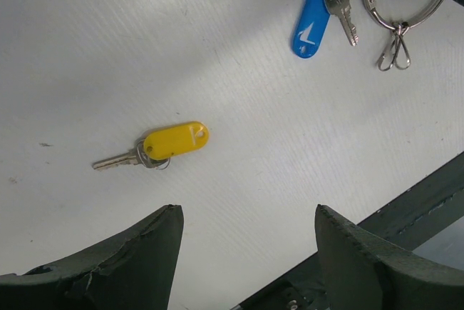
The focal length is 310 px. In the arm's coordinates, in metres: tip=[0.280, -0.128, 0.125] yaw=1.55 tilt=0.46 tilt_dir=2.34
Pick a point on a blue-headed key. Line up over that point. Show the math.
Blue-headed key: at (312, 23)
Spot straight below the gripper: (202, 128)
Gap right in the picture ≈ 0.082 m
Gap up in the picture ≈ 0.071 m
Picture right, in the arm's axes = (cos(yaw), sin(yaw)) = (cos(1.55), sin(1.55)) = (0.021, 1.000)
Picture up, in the arm's axes = (-sin(yaw), cos(yaw)) = (-1.000, 0.021)
Move = gap right · picture right + gap up · picture up = 0.082 · (0.021, 1.000) + 0.071 · (-1.000, 0.021) = (-0.069, 0.083) m
New position = tip + move = (0.280, -0.128) + (-0.069, 0.083) = (0.211, -0.045) m
Length of the move = √((-0.069)² + 0.083²) = 0.108 m
Lined up to begin with (within 0.02 m)? 0.108 ≥ 0.02, so no
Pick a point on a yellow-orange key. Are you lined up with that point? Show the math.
Yellow-orange key: at (174, 141)
Spot straight below the gripper: (202, 128)
Gap right in the picture ≈ -0.023 m
Gap up in the picture ≈ -0.006 m
Picture right, in the arm's axes = (cos(yaw), sin(yaw)) = (cos(1.55), sin(1.55)) = (0.021, 1.000)
Picture up, in the arm's axes = (-sin(yaw), cos(yaw)) = (-1.000, 0.021)
Move = gap right · picture right + gap up · picture up = -0.023 · (0.021, 1.000) + (-0.006) · (-1.000, 0.021) = (0.006, -0.023) m
New position = tip + move = (0.280, -0.128) + (0.006, -0.023) = (0.286, -0.151) m
Length of the move = √(0.006² + (-0.023)²) = 0.024 m
Lined up (within 0.02 m)? 0.024 ≥ 0.02, so no
